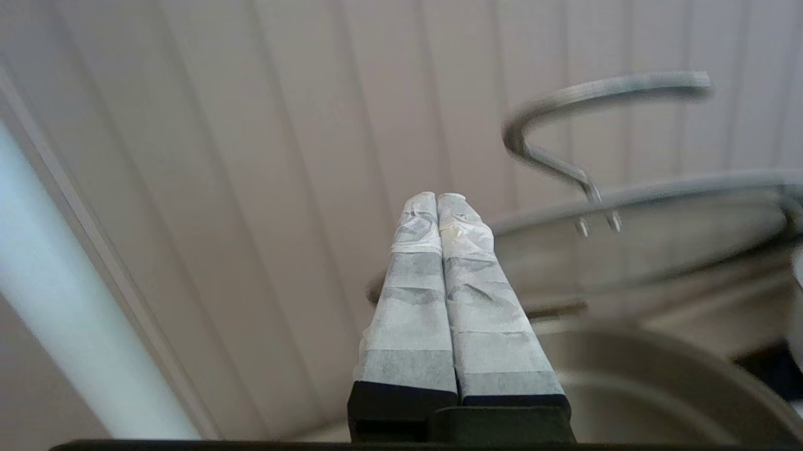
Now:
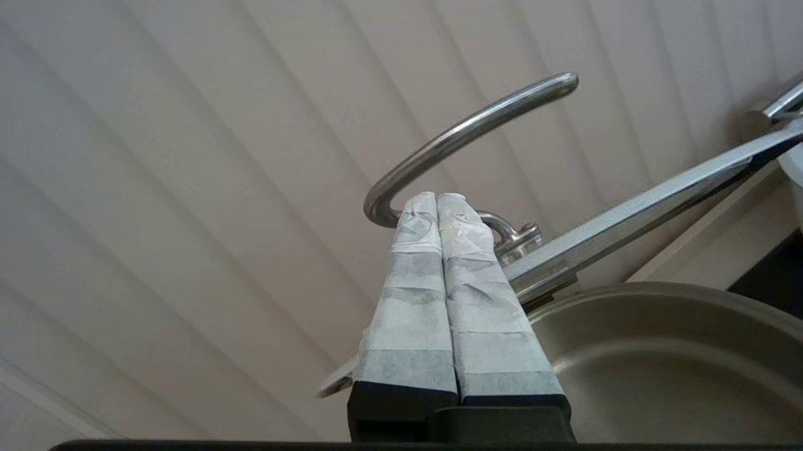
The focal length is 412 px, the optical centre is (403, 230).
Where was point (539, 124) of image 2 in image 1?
[608, 165]
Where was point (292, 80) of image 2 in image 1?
[427, 38]
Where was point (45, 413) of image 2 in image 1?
[89, 240]
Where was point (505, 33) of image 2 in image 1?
[614, 75]
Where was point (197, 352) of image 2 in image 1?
[239, 243]
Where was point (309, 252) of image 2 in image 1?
[374, 194]
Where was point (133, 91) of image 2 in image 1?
out of view
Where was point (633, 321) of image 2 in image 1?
[630, 363]
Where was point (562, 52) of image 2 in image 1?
[653, 112]
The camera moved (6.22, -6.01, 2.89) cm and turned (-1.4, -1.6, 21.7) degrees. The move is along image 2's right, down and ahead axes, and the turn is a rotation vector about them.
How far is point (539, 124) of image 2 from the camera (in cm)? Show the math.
Match in image 1: (608, 165)
Lens distortion: small
With the camera's turn undone = (608, 165) rotated by (1.4, 1.6, -21.7) degrees = (582, 79)
Shift in y = 79 - 124 = -45 px
Pixels from centre = 79 - 230 = -151 px
Depth = (focal length · move down - pixels from centre · move ahead) / shift = (412 · (-6.01) - (-151) · 2.89) / (-45) = (-2476.12 - (-436.39)) / (-45) = -2039.73 / (-45) = 45.3 cm
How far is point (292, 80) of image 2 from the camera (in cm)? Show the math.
Match in image 1: (427, 38)
Lens distortion: small
With the camera's turn undone = (427, 38) rotated by (1.4, 1.6, -21.7) degrees = (363, 29)
Shift in x = 363 - 292 = 71 px
Pixels from centre = 363 - 403 = -40 px
Depth = (focal length · move right - pixels from centre · move ahead) / shift = (412 · 6.22 - (-40) · 2.89) / 71 = (2562.64 - (-115.6)) / 71 = 2678.24 / 71 = 37.7 cm
